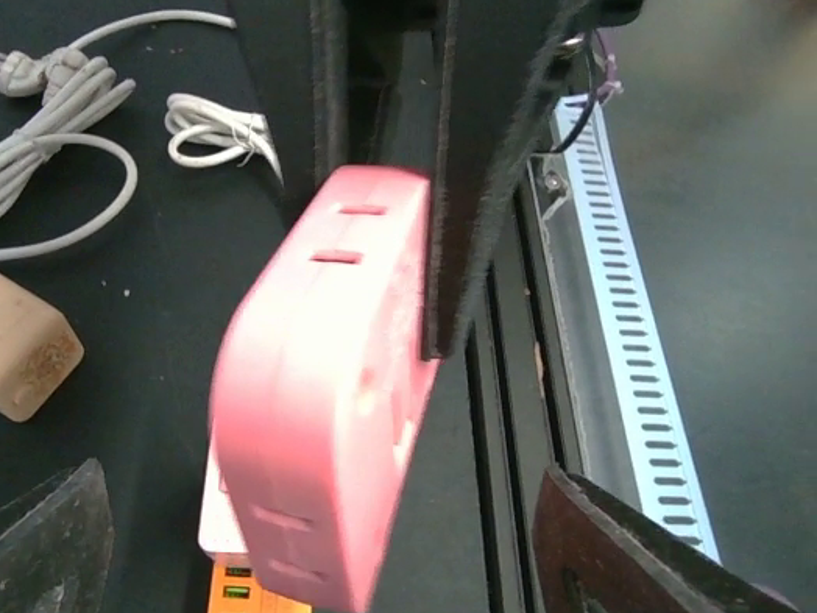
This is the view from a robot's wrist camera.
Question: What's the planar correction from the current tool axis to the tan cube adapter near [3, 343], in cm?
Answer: Left by 17.0 centimeters, then down by 9.0 centimeters

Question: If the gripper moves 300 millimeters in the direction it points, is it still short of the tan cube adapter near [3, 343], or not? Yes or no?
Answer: No

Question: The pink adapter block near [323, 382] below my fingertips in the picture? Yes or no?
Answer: No

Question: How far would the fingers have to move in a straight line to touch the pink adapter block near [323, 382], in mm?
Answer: 35 millimeters

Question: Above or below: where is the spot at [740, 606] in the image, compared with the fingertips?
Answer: Below

